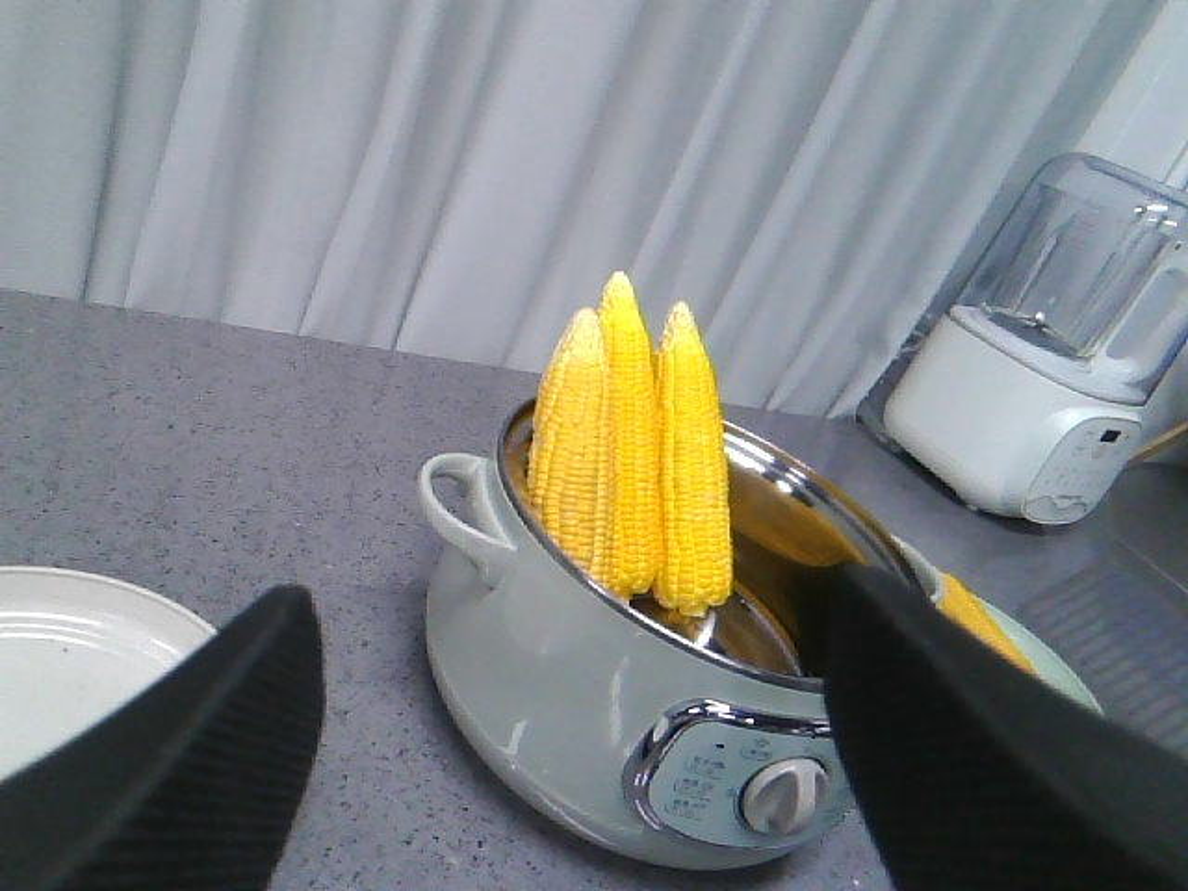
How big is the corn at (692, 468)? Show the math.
True span ≈ 17.6 cm
Opposite edges: (692, 314), (692, 615)
Span in pixels = 615 − 314 = 301 px
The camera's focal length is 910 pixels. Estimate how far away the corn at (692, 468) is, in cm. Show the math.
Depth = focal length × true span ÷ span in pixels = 910 × 17.6 ÷ 301 = 53.2 cm
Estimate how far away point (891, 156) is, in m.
0.892
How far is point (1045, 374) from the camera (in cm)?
90.4
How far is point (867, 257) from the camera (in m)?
0.951
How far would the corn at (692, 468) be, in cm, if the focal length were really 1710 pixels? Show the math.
Depth = focal length × true span ÷ span in pixels = 1710 × 17.6 ÷ 301 = 100.0 cm
